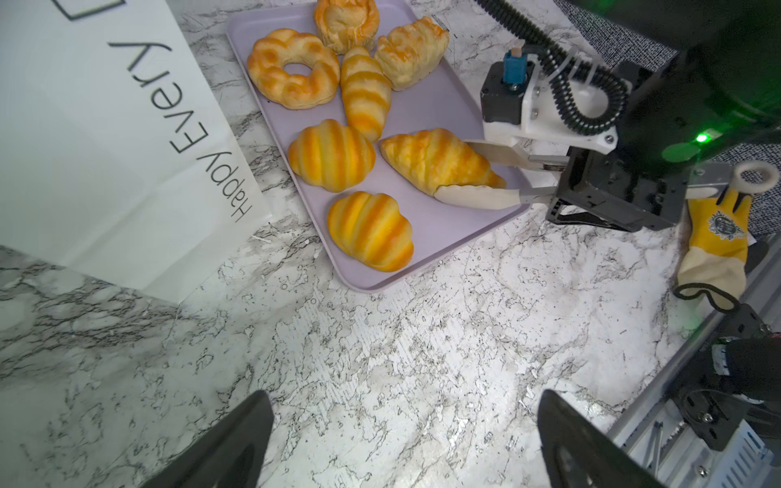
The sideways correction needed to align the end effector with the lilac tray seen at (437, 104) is 5.5 cm right.
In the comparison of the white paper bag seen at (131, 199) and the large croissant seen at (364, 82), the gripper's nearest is the white paper bag.
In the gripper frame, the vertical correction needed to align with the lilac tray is 8.8 cm up.
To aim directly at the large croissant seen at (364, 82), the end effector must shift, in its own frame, up.
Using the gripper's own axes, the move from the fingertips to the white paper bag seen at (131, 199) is 14.3 cm left, 4.5 cm up and 8.2 cm forward.
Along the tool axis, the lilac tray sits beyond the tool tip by 36.3 cm.
